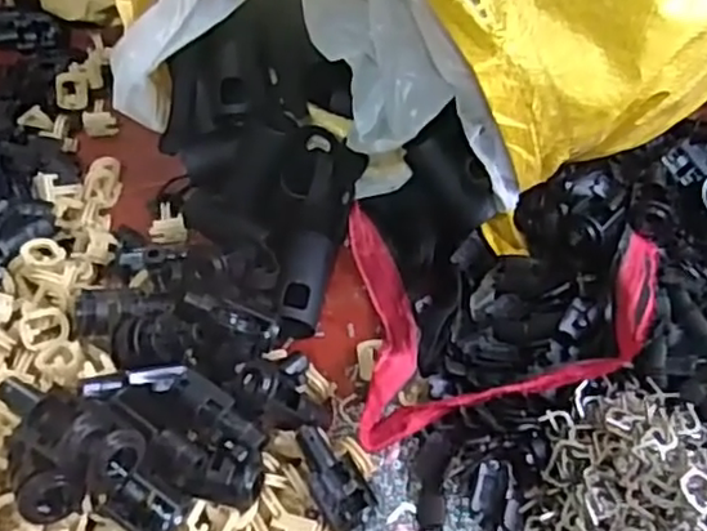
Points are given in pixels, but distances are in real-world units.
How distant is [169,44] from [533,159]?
209mm

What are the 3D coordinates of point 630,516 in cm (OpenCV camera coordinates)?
(13.4, 12.1, 37.3)

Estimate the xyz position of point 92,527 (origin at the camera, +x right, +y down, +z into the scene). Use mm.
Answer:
(-122, 122, 374)

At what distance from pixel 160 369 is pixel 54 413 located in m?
0.066

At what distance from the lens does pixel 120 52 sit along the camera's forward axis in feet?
1.412

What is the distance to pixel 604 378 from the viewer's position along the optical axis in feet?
1.403

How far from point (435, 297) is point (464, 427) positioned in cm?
9.8

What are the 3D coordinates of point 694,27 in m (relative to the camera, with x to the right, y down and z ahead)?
(0.164, -0.114, 0.359)

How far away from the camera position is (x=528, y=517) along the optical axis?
39.9 cm

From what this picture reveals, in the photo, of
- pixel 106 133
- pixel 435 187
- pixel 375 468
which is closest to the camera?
pixel 375 468

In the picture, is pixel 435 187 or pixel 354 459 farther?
pixel 435 187

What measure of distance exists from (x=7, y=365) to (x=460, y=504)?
0.822 ft

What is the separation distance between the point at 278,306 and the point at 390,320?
7.0cm

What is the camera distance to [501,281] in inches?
18.24

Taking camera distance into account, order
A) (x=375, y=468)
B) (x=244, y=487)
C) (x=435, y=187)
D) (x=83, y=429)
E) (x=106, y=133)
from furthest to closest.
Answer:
(x=106, y=133) → (x=435, y=187) → (x=375, y=468) → (x=244, y=487) → (x=83, y=429)

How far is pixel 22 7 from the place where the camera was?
2.054 ft

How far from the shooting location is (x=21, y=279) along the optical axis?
0.469 m

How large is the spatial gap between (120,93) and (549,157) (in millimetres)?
245

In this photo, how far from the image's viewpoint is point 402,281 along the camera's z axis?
0.482 meters

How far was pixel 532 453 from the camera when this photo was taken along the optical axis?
408 millimetres

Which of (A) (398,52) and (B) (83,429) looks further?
(A) (398,52)

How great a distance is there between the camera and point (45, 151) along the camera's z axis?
1.685ft

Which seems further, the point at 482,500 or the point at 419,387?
the point at 419,387
